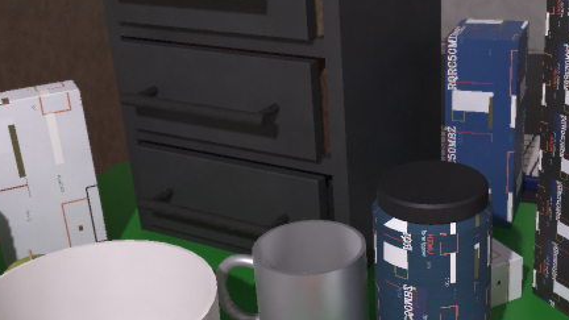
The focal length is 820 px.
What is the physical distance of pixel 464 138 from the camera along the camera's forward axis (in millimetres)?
777

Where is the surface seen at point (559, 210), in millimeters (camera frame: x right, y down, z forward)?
(216, 39, 629)

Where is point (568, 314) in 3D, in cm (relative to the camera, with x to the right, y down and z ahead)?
(23.1, 12.6, 64.9)

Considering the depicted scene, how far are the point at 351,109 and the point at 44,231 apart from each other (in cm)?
31.5

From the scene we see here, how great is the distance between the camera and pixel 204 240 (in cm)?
81.4

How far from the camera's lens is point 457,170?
1.880 ft

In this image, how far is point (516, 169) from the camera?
0.79 meters

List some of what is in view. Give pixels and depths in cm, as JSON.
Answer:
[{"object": "box", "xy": [489, 107], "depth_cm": 75.5}]

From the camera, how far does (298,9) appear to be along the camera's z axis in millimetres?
638

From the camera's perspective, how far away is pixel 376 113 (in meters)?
0.71

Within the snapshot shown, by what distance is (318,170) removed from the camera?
2.302ft

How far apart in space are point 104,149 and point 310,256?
0.93 metres

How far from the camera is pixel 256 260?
595mm
